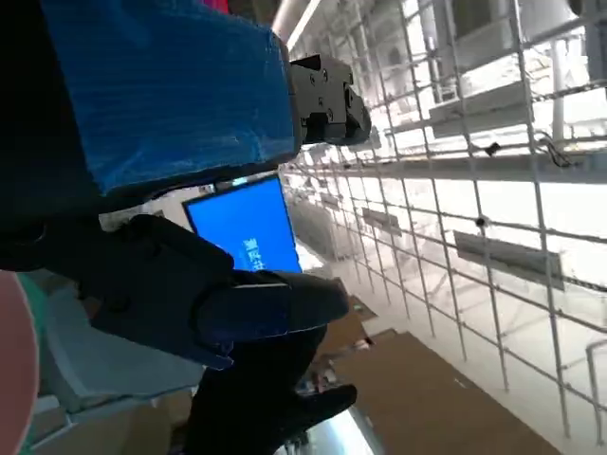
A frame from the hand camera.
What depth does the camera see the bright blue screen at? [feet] The camera sees the bright blue screen at a depth of 4.5 feet.
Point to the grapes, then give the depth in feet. I can't spot any grapes.
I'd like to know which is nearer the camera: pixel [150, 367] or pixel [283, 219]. Between pixel [283, 219] and pixel [150, 367], the nearer to the camera turns out to be pixel [150, 367].
